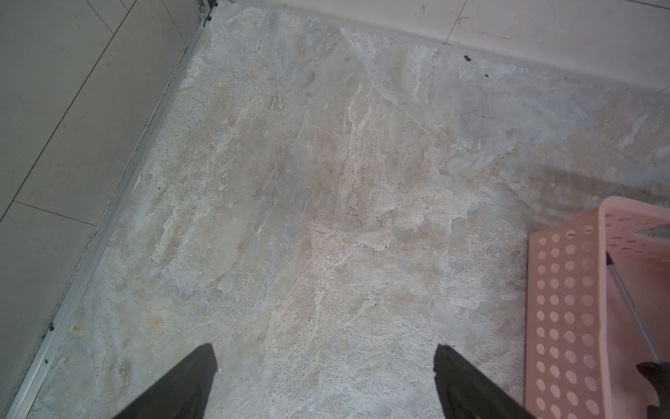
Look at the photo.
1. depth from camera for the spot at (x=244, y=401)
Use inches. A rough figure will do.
around 9 in
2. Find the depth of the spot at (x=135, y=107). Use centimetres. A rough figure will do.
around 31 cm
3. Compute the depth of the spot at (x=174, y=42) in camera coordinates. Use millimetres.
around 347 mm
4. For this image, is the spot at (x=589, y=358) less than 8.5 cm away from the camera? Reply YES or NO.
NO
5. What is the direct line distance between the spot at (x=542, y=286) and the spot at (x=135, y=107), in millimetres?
around 526 mm
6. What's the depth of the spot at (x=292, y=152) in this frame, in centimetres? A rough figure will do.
around 30 cm
